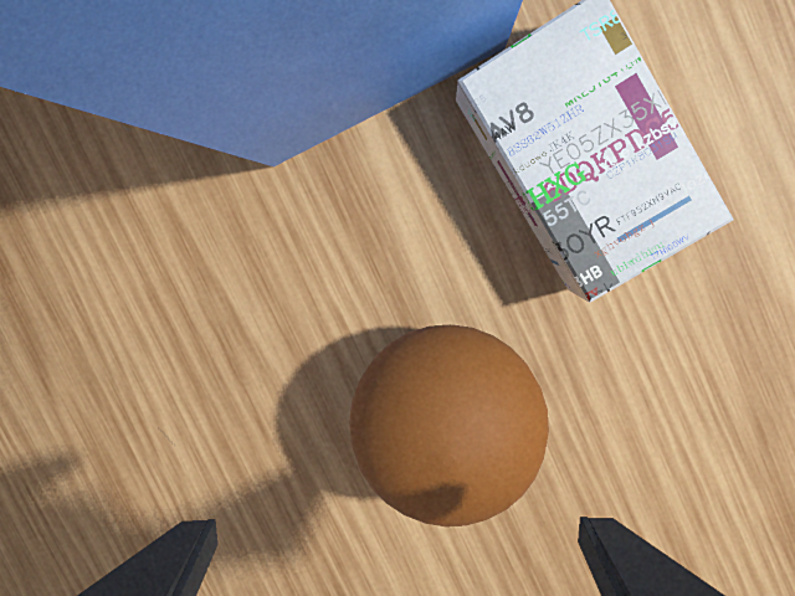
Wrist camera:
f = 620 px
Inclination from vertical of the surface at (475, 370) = 40 deg
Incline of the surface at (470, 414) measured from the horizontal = 23 deg
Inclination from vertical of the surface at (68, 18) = 0 deg
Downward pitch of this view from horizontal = 81 deg
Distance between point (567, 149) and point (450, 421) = 2.8 inches
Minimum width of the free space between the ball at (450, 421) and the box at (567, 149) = 0.9 inches
